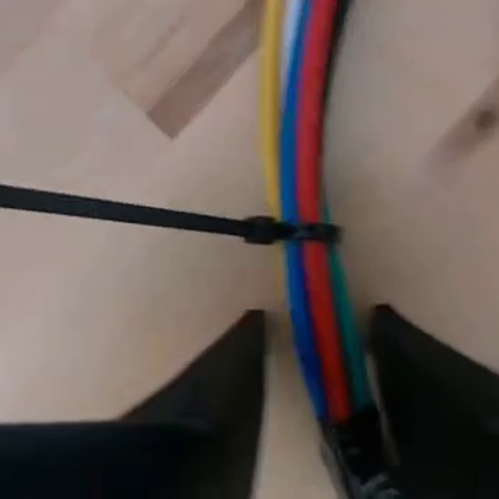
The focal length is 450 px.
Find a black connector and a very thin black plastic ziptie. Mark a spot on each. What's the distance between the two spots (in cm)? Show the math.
Black connector: at (354, 451), depth ~ 9.2 cm
Very thin black plastic ziptie: at (110, 212), depth ~ 10.3 cm
Gap across the image ~ 7.4 cm
Depth gap = 10.3 - 9.2 = 1.1 cm
Straight-line distance = sqrt(gap across the image**2 + depth gap**2) = sqrt(7.4**2 + 1.1**2) = 7.5 cm
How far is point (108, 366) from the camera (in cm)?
10.6
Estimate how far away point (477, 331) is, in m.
0.097
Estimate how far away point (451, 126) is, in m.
0.095
